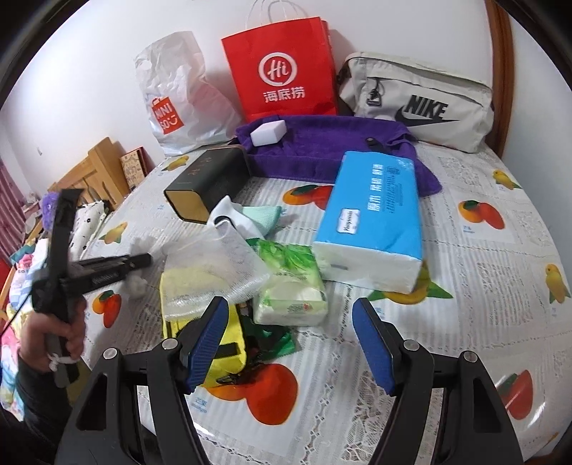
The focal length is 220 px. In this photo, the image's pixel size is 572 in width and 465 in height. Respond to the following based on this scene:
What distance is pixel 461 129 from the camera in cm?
30.3

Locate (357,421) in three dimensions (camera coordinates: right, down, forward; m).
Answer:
(0.049, 0.131, 0.117)

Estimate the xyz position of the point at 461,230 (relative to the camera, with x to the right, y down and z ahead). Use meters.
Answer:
(0.209, -0.015, 0.210)

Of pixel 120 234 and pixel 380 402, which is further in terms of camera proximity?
pixel 120 234

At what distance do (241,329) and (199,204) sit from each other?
17.7cm

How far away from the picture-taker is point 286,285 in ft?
0.534

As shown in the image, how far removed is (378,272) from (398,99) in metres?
0.373

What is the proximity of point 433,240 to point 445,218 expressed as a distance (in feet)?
0.159

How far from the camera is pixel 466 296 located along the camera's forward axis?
0.159 metres

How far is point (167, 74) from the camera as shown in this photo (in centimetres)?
32.8

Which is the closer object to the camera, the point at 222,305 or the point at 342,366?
the point at 222,305

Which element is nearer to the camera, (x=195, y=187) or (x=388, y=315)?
(x=388, y=315)

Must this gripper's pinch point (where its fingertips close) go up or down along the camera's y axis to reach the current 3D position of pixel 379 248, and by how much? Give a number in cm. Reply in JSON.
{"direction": "up", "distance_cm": 3.3}

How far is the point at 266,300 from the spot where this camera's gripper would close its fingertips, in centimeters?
2.8

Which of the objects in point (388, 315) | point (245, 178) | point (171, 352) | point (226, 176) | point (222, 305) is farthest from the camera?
point (245, 178)

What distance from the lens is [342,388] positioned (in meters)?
0.139

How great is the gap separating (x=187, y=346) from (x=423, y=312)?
0.184 metres

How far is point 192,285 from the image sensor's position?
0.160 metres

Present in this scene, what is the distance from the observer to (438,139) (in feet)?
1.131

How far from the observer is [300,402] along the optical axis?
0.447ft

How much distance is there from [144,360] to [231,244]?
138mm

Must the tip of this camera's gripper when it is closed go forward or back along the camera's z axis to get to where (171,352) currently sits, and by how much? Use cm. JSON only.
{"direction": "back", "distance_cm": 6.3}

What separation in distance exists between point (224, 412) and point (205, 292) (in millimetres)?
104

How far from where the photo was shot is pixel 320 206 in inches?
10.99

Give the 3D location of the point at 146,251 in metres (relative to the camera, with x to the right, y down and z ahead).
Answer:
(-0.222, 0.012, 0.285)

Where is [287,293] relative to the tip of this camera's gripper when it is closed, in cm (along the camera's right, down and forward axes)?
(-0.3, 0.0, 2.8)

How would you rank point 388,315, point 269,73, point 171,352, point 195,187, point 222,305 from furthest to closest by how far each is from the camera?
point 269,73 > point 195,187 > point 388,315 > point 222,305 > point 171,352
